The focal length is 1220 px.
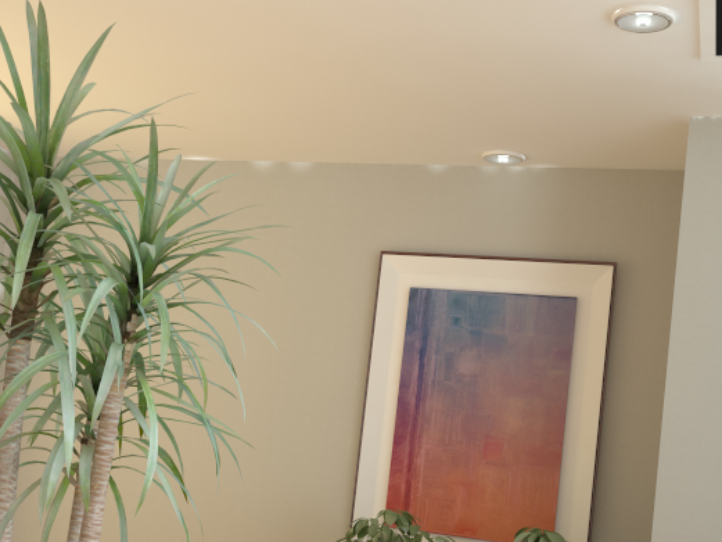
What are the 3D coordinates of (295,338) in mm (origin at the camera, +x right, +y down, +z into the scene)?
(-381, 398, 7131)

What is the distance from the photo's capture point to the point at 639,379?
658 cm

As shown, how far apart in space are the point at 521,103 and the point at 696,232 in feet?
3.23

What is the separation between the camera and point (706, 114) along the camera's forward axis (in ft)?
19.0

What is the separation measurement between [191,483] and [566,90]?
3.17 metres

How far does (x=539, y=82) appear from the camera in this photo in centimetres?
556

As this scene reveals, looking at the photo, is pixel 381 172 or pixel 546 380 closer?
pixel 546 380

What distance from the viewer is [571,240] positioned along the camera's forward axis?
681cm

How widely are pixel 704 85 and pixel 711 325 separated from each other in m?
1.05

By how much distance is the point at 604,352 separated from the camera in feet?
21.6

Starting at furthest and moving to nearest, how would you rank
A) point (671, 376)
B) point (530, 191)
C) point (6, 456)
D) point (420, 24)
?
point (530, 191), point (671, 376), point (420, 24), point (6, 456)

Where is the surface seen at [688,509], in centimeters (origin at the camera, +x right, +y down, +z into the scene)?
(143, 106, 550)

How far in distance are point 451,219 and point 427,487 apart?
4.95 feet

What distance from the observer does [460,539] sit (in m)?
6.64

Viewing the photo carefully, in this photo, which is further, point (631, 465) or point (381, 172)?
point (381, 172)

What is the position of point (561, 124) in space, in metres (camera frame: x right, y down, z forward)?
(0.96, -0.70, 6.13)

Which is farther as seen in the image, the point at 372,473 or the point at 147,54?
the point at 372,473

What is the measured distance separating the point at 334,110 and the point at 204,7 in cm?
135

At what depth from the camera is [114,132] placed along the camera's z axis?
237 centimetres

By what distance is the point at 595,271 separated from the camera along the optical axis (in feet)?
22.0

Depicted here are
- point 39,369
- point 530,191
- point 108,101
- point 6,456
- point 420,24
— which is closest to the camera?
point 39,369

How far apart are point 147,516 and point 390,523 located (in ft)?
6.29

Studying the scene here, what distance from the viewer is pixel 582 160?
672 cm
